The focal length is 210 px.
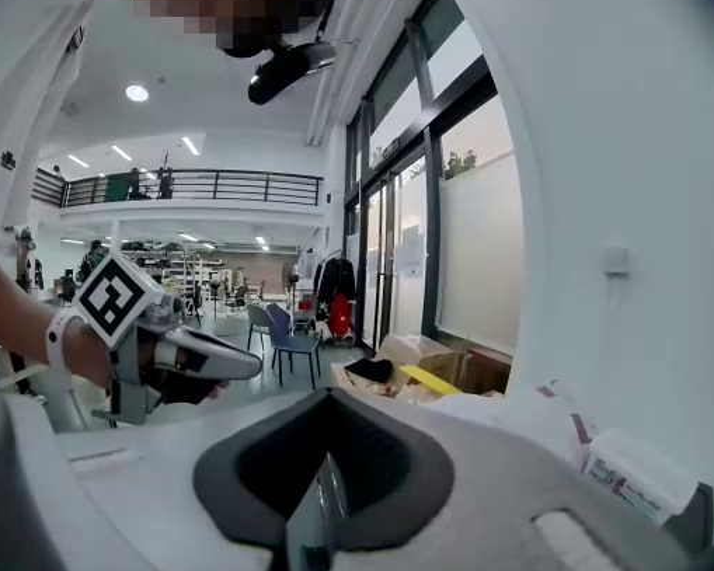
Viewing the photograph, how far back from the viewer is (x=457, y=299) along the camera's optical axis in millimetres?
1547

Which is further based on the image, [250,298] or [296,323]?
[250,298]

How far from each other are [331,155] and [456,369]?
443.0 centimetres

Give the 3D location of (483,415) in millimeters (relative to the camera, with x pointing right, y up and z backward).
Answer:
(208, -207, -290)

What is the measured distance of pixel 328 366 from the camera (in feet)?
8.007

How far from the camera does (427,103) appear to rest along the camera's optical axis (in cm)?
166.3

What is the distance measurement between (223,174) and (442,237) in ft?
16.766

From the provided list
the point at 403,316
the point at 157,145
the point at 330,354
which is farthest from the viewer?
the point at 157,145

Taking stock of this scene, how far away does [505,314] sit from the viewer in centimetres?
117.3

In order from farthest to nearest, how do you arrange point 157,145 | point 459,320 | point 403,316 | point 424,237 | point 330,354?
point 157,145
point 330,354
point 403,316
point 424,237
point 459,320

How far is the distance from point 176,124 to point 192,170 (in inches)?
51.57

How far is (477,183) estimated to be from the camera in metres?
1.363

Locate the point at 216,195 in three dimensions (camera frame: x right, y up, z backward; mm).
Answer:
(-3284, 2180, -4182)

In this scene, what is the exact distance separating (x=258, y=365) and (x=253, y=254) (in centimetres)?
546.4

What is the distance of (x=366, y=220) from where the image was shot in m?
3.178

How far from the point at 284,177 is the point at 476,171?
460.7 cm

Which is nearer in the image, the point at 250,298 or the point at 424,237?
the point at 424,237

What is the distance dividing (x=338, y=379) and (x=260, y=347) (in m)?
1.999

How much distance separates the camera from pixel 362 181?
10.277 feet

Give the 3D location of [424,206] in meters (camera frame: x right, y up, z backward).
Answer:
(0.637, 0.729, -1.906)

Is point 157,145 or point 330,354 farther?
point 157,145

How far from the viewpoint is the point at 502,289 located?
120.0cm

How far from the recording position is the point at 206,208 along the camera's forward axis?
4016 millimetres
